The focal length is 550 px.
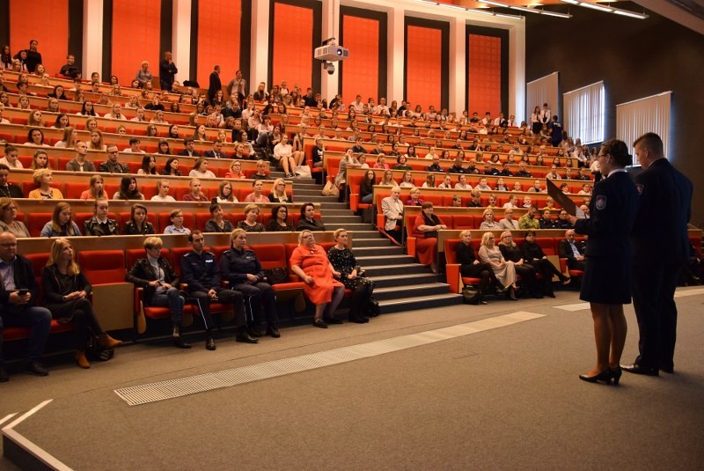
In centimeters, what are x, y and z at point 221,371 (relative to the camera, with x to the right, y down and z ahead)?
(-83, 86, 349)

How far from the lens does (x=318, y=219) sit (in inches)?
256

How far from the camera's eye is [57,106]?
8.32 meters

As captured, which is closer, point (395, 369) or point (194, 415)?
point (194, 415)

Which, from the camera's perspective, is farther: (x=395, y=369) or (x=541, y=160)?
(x=541, y=160)

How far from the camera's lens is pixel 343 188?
27.8ft

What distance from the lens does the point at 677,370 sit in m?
3.32

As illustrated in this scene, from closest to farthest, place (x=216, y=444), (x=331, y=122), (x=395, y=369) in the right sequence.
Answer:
(x=216, y=444) → (x=395, y=369) → (x=331, y=122)

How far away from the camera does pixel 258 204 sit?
6.34m

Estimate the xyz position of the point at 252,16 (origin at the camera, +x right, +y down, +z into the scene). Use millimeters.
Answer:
(-2699, -5921, 14906)

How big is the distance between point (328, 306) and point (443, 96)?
45.0 ft

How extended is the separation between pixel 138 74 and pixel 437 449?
11.9 m

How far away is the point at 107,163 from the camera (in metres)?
6.54

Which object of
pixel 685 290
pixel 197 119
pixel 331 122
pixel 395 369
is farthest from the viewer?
pixel 331 122

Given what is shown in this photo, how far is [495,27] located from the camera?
58.7ft

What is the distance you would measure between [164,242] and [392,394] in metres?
2.87

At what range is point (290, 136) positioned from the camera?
1014cm

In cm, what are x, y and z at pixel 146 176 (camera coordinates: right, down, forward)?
(-236, -68, 632)

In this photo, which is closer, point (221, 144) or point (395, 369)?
point (395, 369)

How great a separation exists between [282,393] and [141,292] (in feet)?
6.28

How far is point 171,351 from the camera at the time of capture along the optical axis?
4164 mm

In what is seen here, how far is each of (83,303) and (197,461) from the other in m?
2.17

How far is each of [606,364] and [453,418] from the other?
1045mm
